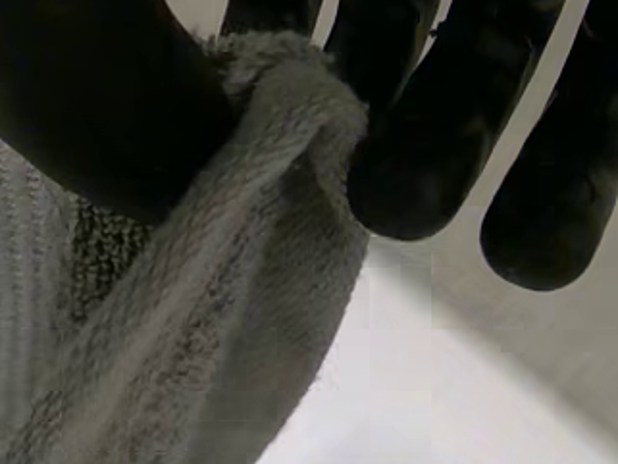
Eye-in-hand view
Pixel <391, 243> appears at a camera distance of 66 cm.
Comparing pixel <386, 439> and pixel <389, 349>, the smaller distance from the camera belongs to pixel <386, 439>.
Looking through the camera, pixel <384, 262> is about 67 cm away.
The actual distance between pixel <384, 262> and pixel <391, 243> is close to 2 cm.
